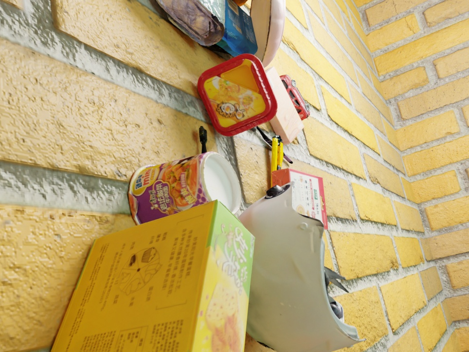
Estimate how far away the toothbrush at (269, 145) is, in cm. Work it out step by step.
Edge pixels: (253, 128), (293, 163)
True span parallel to the image plane ≈ 10.9 cm
Apparent span = sqrt((293 - 253)^2 + (163 - 128)^2) = 53 px
Focal length ≈ 450 px
Distance from the camera = focal length * true span / apparent span = 450 * 10.9 / 53 = 92.5 cm
